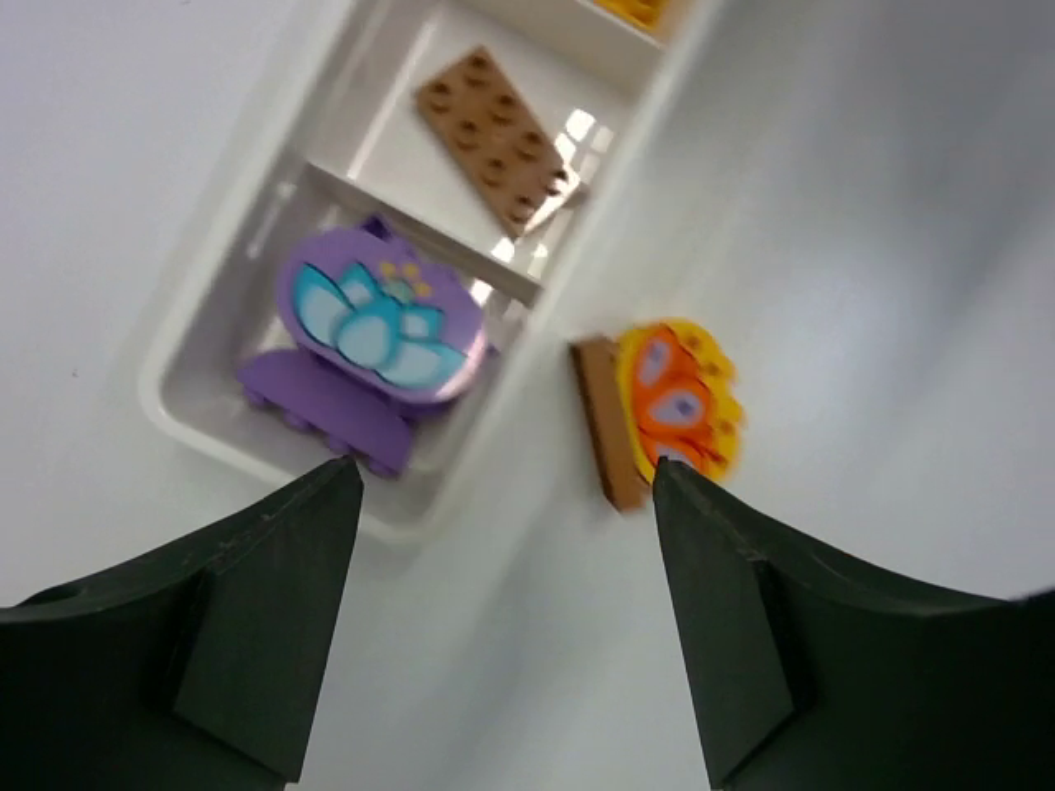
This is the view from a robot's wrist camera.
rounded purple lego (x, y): (371, 323)
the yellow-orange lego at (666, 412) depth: 22.4 cm.
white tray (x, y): (388, 140)
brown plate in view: Y.
